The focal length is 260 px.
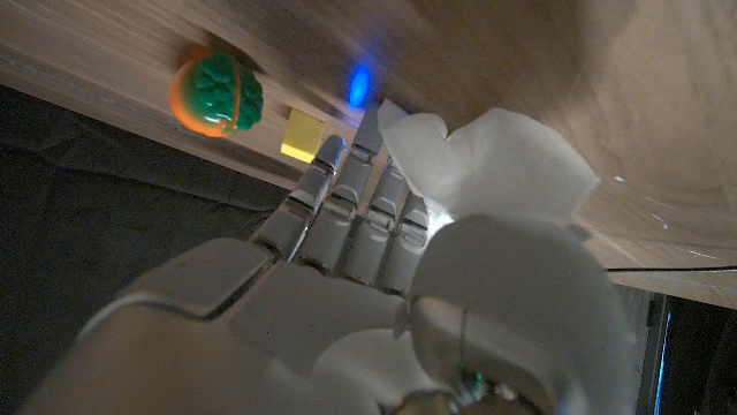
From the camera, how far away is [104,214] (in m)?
0.521

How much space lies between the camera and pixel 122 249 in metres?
0.532

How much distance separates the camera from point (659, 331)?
1.282 metres

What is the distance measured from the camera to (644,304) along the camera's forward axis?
53.12 inches

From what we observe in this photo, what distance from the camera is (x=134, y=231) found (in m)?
0.542

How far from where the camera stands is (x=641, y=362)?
1.290 metres

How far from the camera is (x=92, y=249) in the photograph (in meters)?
0.510

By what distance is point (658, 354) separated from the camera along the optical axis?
1260 mm

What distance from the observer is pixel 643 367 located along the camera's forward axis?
1282 millimetres
